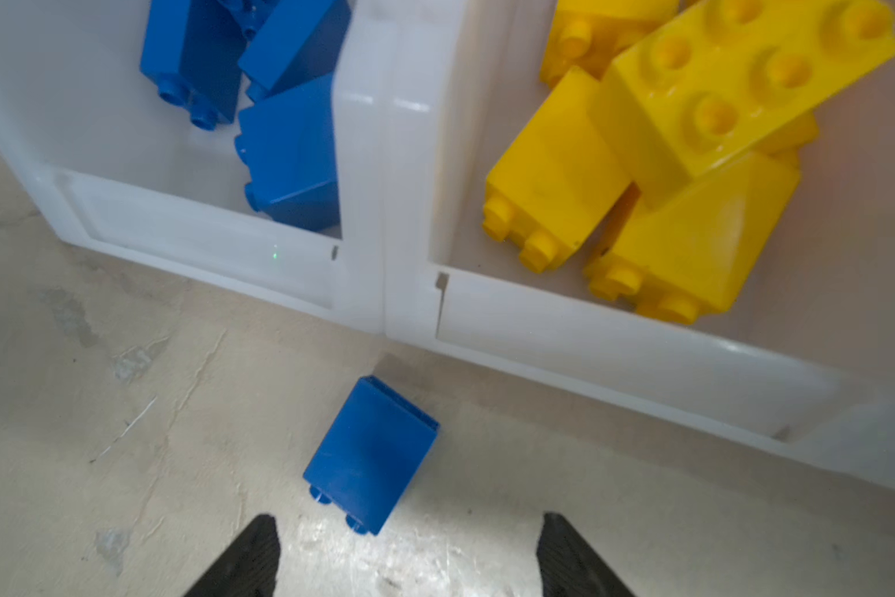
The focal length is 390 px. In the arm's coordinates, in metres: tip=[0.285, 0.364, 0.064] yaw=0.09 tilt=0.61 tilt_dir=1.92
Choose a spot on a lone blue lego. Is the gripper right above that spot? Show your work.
Lone blue lego: at (370, 453)
Spot straight below the gripper: (428, 484)
Error right in the image ≈ -0.018 m
Error up in the image ≈ 0.014 m
Image right, in the arm's axes = (cos(yaw), sin(yaw)) = (cos(0.09), sin(0.09)) = (0.996, 0.090)
Image up, in the arm's axes = (-sin(yaw), cos(yaw)) = (-0.090, 0.996)
Move = error right · image right + error up · image up = -0.018 · (0.996, 0.090) + 0.014 · (-0.090, 0.996) = (-0.019, 0.012) m
Goal = tip + move = (0.285, 0.364) + (-0.019, 0.012) = (0.266, 0.376) m
Length of the move = √((-0.019)² + 0.012²) = 0.022 m
Lined up (within 0.02 m)? 0.022 ≥ 0.02, so no
